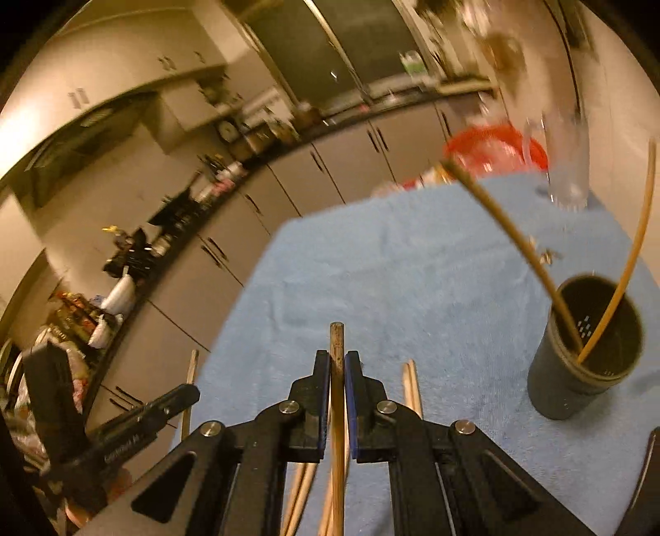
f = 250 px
Which is the closer of the two, the surface at x=239, y=382 or the surface at x=209, y=131? Use a full sentence. -> In the depth comparison of the surface at x=239, y=382 and the surface at x=209, y=131, the closer one is the surface at x=239, y=382.
Which is the closer of the two, the surface at x=466, y=144 or the surface at x=180, y=230? Use a full sentence. -> In the depth comparison of the surface at x=466, y=144 and the surface at x=180, y=230, the closer one is the surface at x=466, y=144.
Which is the closer of the two, the surface at x=192, y=284 or the surface at x=407, y=325? Use a full sentence. -> In the depth comparison of the surface at x=192, y=284 and the surface at x=407, y=325, the closer one is the surface at x=407, y=325.
How far is the surface at x=388, y=318 from where the picture was taken, in cm? No need to be exact. Use a full sentence. -> The camera sees the surface at x=388, y=318 at a depth of 30 cm.
If I drew a straight line from the surface at x=192, y=284 to the surface at x=180, y=230, how long would it be, in cm? No need to be exact. Use a full sentence. -> Taking depth into account, the surface at x=192, y=284 and the surface at x=180, y=230 are 31 cm apart.
